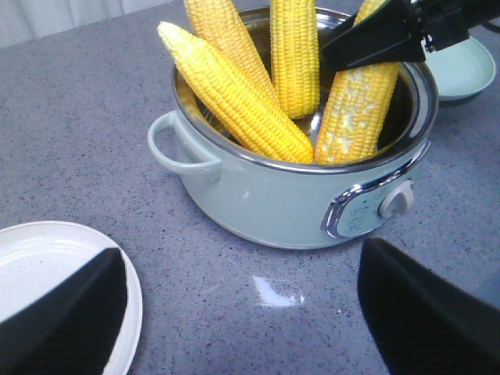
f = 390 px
For the fingertips to be even with the white plate located at (x=47, y=258), the arm must advance 0.21 m.
The lateral offset of the white plate located at (x=47, y=258) from the gripper fingertips is 0.18 m left.
